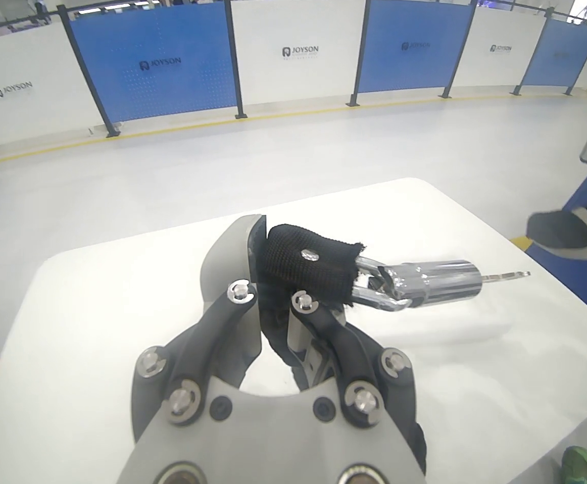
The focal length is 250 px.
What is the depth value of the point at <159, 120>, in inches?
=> 108.1 in
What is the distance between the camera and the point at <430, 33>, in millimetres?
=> 2864 mm
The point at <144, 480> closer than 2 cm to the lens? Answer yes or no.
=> no
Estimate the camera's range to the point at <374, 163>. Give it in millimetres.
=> 2181 mm
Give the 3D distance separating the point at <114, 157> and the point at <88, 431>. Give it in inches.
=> 105.9 in
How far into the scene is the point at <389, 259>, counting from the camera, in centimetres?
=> 51.2 cm
